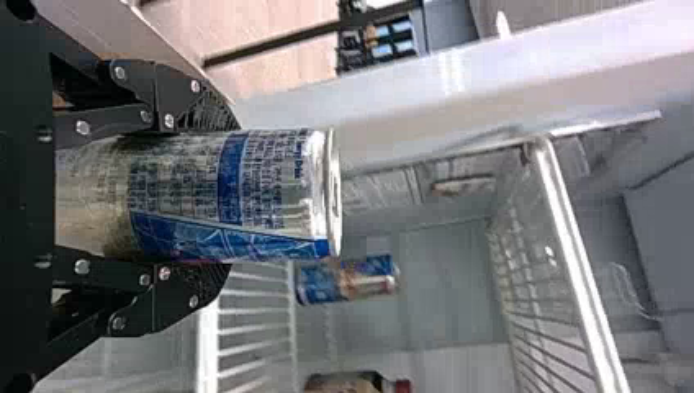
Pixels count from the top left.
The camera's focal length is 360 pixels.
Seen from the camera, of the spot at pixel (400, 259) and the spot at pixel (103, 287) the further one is the spot at pixel (400, 259).
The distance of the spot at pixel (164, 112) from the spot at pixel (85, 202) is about forty-five millimetres.
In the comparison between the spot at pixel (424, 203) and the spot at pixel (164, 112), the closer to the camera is the spot at pixel (164, 112).
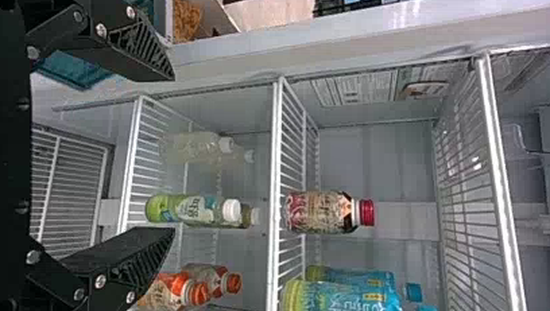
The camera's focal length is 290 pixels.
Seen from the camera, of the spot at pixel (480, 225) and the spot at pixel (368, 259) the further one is the spot at pixel (368, 259).
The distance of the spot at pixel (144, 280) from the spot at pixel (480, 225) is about four hundred eighteen millimetres.
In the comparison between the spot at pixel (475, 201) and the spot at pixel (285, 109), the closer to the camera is the spot at pixel (475, 201).
